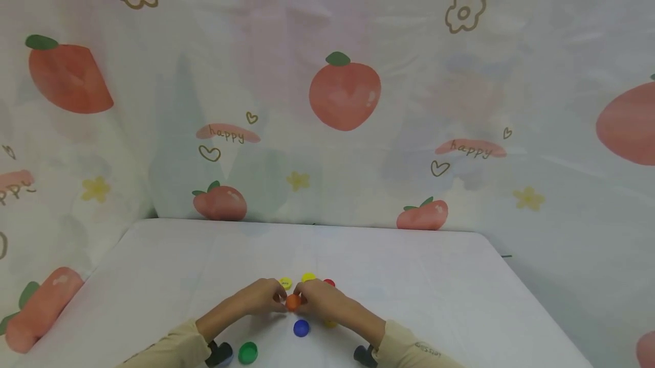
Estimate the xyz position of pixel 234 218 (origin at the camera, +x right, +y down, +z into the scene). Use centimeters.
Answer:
(-25.3, 11.7, 76.8)

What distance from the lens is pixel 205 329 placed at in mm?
368

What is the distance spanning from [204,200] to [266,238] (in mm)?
219

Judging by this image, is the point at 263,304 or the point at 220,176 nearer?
the point at 263,304

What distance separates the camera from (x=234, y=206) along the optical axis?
0.738m

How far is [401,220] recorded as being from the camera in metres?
0.732

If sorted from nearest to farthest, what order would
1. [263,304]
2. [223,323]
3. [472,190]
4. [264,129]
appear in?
1. [223,323]
2. [263,304]
3. [264,129]
4. [472,190]

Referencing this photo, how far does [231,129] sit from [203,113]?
0.072 meters

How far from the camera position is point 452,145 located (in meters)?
0.613

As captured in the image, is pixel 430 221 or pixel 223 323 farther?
pixel 430 221

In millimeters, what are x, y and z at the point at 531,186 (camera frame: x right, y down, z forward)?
(531, 6, 607)

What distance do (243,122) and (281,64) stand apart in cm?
16.8

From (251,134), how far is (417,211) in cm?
51.4

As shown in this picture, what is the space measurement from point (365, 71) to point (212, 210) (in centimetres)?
58.7

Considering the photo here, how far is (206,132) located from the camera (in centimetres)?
60.6

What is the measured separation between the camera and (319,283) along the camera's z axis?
47.4cm

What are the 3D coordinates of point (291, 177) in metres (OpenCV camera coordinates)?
(-0.062, -0.020, 0.649)

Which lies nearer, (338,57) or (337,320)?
(337,320)

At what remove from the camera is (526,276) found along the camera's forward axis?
668mm

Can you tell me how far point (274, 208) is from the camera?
728 mm

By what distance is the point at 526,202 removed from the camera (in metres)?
0.622

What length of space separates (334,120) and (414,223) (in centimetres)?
42.6

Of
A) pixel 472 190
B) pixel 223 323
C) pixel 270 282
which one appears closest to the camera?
pixel 223 323
